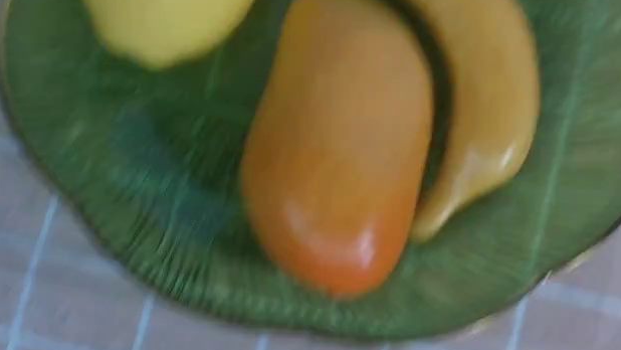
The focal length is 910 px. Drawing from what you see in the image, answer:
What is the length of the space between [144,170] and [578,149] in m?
0.169

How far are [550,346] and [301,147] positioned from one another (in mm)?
144

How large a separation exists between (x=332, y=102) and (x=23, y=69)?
123 mm

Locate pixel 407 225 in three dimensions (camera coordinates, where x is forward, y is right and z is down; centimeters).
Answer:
(31.6, 3.4, 1.8)

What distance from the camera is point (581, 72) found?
0.378m

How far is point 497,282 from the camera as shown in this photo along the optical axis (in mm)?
337

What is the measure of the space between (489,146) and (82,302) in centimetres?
17.5

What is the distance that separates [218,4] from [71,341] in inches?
5.90

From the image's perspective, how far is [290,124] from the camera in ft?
1.015

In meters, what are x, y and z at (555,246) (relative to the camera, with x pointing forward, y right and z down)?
(0.339, 0.090, 0.027)

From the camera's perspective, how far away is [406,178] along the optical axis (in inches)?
12.18

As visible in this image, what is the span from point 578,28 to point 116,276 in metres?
0.214

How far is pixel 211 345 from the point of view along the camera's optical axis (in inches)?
14.51

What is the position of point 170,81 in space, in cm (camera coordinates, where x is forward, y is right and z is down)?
(35.3, -5.4, -3.6)

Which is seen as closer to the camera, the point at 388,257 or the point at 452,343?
the point at 388,257

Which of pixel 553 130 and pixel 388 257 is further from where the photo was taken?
pixel 553 130

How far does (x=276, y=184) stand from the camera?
1.005ft

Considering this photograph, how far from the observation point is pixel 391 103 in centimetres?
30.8

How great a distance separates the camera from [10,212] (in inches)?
14.74

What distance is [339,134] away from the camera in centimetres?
30.3
